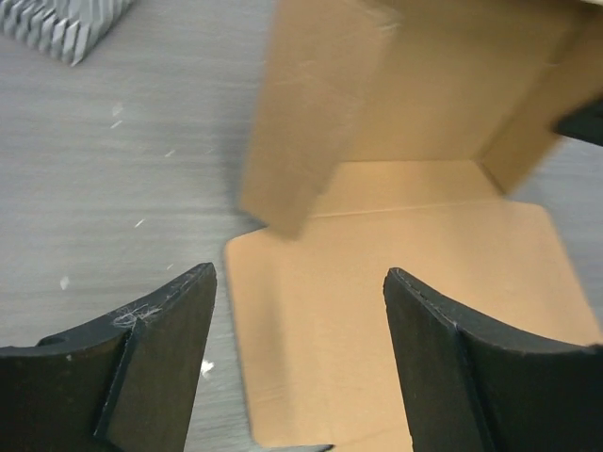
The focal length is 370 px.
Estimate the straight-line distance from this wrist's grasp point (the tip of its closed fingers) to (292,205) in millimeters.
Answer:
132

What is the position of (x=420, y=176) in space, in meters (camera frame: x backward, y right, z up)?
(-0.396, 0.128, 0.055)

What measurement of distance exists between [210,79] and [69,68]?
13.1 centimetres

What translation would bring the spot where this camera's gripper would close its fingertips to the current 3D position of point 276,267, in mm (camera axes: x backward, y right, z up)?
(-167, -20, -17)

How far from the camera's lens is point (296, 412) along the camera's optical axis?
0.901 feet

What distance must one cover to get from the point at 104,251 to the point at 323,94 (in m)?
0.21

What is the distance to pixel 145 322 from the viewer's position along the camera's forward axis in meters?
0.09

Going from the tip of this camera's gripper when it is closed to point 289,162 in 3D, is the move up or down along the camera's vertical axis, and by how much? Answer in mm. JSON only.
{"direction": "up", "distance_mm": 61}

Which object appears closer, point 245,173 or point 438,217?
point 245,173

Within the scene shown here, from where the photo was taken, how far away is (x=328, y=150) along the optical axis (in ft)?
0.75

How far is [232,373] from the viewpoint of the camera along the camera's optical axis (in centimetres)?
27.5

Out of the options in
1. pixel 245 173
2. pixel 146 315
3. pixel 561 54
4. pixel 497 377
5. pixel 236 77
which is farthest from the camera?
pixel 236 77

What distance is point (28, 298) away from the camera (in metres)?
0.26

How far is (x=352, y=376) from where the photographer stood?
29.5 centimetres

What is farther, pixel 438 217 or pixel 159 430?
pixel 438 217

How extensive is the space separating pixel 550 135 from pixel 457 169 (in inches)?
3.70

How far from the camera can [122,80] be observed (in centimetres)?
35.6

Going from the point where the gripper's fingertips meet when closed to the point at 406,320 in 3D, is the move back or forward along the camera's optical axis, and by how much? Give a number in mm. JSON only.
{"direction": "back", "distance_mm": 32}

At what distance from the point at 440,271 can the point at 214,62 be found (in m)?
0.32

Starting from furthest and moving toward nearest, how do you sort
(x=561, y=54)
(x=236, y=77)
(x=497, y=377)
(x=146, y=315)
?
(x=236, y=77) → (x=561, y=54) → (x=146, y=315) → (x=497, y=377)

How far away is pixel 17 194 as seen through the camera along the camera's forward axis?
290 millimetres

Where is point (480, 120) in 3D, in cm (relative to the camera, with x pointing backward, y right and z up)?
(-37.5, 18.2, 11.0)

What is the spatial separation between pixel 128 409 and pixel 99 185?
0.28 m

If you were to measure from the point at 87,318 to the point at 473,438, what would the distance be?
27.2 centimetres

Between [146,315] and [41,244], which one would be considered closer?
[146,315]

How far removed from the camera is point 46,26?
338 millimetres

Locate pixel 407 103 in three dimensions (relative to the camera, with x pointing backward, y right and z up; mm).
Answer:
(-332, 95, 112)
